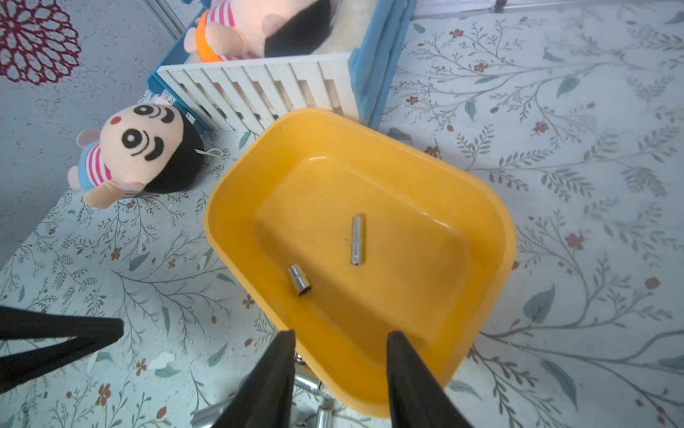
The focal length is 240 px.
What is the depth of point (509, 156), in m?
0.242
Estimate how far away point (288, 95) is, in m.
0.282
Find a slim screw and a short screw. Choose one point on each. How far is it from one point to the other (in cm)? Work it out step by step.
Slim screw: pixel (357, 240), depth ≈ 23.7 cm
Short screw: pixel (299, 279), depth ≈ 23.1 cm
Gap across the image ≈ 6.6 cm
Depth gap = 23.7 − 23.1 = 0.6 cm
Total distance = √(gap across the image² + depth gap²) = √(6.6² + 0.6²) = 6.6 cm
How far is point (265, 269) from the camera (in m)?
0.246
